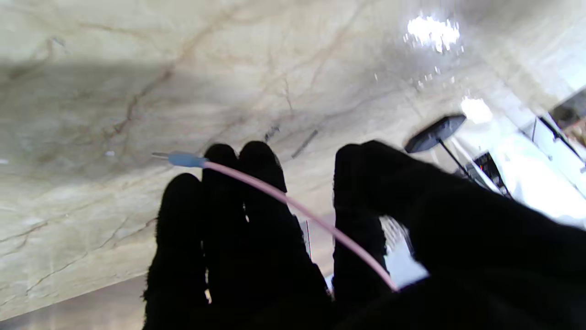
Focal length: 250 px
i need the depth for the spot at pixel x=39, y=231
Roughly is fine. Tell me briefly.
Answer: Along the camera's viewing axis, the spot at pixel x=39, y=231 is 8 inches out.
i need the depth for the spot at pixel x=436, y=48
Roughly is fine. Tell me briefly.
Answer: Along the camera's viewing axis, the spot at pixel x=436, y=48 is 8 inches out.
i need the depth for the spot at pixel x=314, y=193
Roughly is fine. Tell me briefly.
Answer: Along the camera's viewing axis, the spot at pixel x=314, y=193 is 16 inches out.
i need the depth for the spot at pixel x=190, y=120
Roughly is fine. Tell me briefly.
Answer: Along the camera's viewing axis, the spot at pixel x=190, y=120 is 7 inches out.
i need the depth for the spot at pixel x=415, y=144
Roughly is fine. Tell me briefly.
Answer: Along the camera's viewing axis, the spot at pixel x=415, y=144 is 15 inches out.
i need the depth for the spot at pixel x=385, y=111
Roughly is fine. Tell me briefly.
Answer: Along the camera's viewing axis, the spot at pixel x=385, y=111 is 11 inches out.
